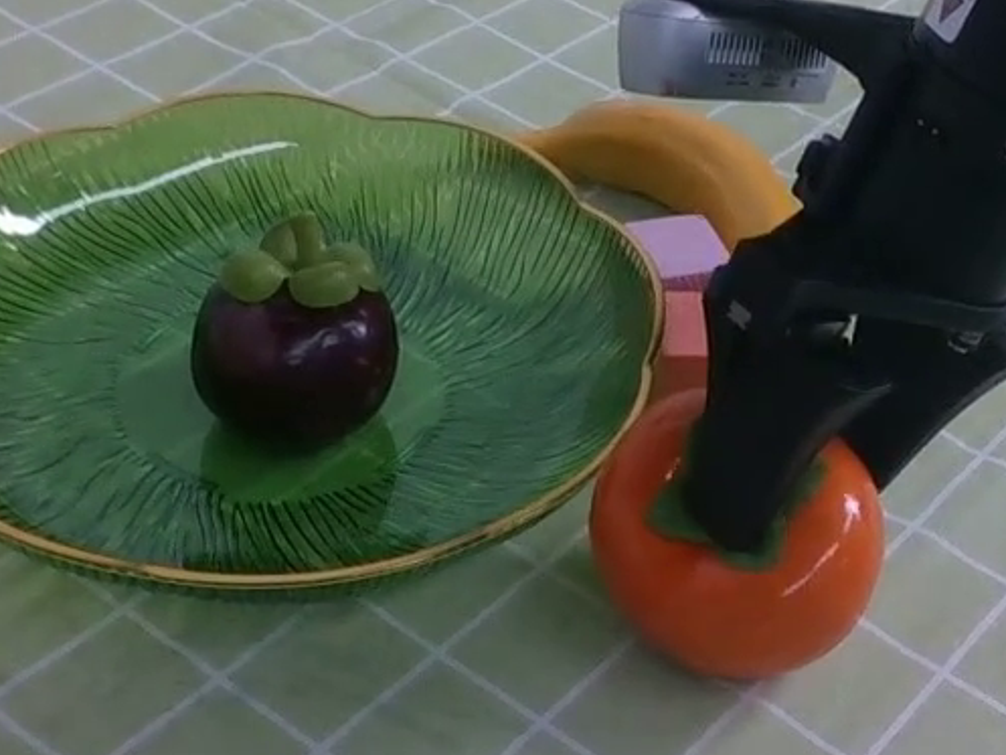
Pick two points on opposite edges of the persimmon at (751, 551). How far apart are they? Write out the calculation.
Actual size ~ 8.2 cm
Edges: (594, 492), (871, 596)
Size in pixels = sqrt((871 - 594)**2 + (596 - 492)**2) = 296 px
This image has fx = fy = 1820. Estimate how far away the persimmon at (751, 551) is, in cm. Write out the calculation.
Distance from the camera = focal length * actual size / size in pixels = 1820 * 8.2 / 296 = 50.4 cm
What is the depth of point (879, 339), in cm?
46.1
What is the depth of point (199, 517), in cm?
53.6
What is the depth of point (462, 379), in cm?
59.8
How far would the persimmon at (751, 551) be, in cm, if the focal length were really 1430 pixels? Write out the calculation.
Distance from the camera = focal length * actual size / size in pixels = 1430 * 8.2 / 296 = 39.6 cm
